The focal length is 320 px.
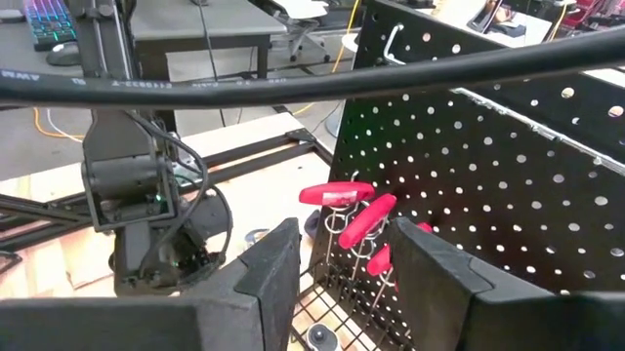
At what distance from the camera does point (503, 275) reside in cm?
6.6

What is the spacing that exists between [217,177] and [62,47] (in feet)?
1.579

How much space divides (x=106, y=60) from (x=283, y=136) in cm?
51.8

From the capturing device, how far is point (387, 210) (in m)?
0.310

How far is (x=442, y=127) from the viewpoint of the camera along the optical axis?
10.37 inches

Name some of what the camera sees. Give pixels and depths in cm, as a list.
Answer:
- board (508, 166): 23.4 cm

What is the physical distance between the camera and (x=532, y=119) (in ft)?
0.699

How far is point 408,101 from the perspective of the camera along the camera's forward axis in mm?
279

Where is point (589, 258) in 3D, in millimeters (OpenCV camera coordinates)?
(184, 57, 213)

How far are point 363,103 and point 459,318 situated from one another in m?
0.275

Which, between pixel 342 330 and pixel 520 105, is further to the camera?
pixel 342 330

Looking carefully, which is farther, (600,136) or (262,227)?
(262,227)

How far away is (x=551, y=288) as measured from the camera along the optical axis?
0.783 ft

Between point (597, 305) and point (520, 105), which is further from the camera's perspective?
point (520, 105)

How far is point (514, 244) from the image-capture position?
0.251m

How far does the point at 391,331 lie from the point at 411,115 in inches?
11.50

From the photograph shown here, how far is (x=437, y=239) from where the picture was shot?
0.284 ft

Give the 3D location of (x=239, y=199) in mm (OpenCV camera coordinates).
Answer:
(-163, 49, 653)
